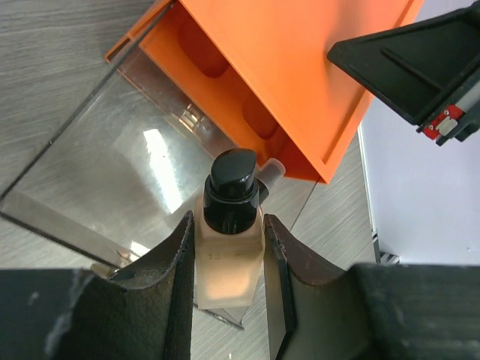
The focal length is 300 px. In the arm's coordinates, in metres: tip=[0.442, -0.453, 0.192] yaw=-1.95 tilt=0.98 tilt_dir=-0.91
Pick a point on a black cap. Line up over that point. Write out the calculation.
Black cap: pixel (230, 194)
Going straight down, the gripper lands at: (128, 189)
Gap right in the picture ≈ -0.021 m (measured in the arm's xy plane; from this camera angle, the point appears right of the landing spot)
Gap up in the picture ≈ 0.015 m
Picture right, in the arm's axes = (cos(yaw), sin(yaw)) = (cos(-1.95), sin(-1.95)) = (-0.370, -0.929)
Picture up, in the arm's axes = (-sin(yaw), cos(yaw)) = (0.929, -0.370)
Move = gap right · picture right + gap up · picture up = -0.021 · (-0.370, -0.929) + 0.015 · (0.929, -0.370) = (0.022, 0.014) m
Target = tip + move = (0.442, -0.453) + (0.022, 0.014) = (0.464, -0.439) m
Length of the move = √(0.022² + 0.014²) = 0.026 m
Lined up already (within 0.02 m)? 0.026 ≥ 0.02, so no
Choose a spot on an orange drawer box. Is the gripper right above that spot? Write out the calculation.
Orange drawer box: pixel (247, 59)
Going straight down, the gripper lands at: (128, 189)
Gap right in the picture ≈ 0.022 m
Gap up in the picture ≈ 0.086 m
Picture right, in the arm's axes = (cos(yaw), sin(yaw)) = (cos(-1.95), sin(-1.95)) = (-0.370, -0.929)
Picture up, in the arm's axes = (-sin(yaw), cos(yaw)) = (0.929, -0.370)
Move = gap right · picture right + gap up · picture up = 0.022 · (-0.370, -0.929) + 0.086 · (0.929, -0.370) = (0.072, -0.052) m
Target = tip + move = (0.442, -0.453) + (0.072, -0.052) = (0.514, -0.505) m
Length of the move = √(0.072² + (-0.052)²) = 0.089 m
Lined up (within 0.02 m)? 0.089 ≥ 0.02, so no
